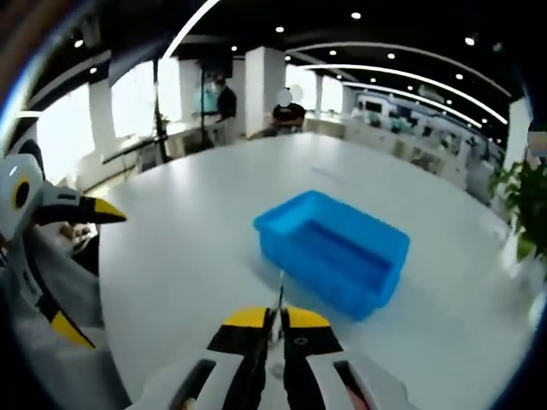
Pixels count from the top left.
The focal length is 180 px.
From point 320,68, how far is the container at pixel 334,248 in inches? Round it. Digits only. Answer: 224
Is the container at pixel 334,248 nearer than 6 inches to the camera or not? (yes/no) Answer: no
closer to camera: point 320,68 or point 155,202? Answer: point 155,202
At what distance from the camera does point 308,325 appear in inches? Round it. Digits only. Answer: 3
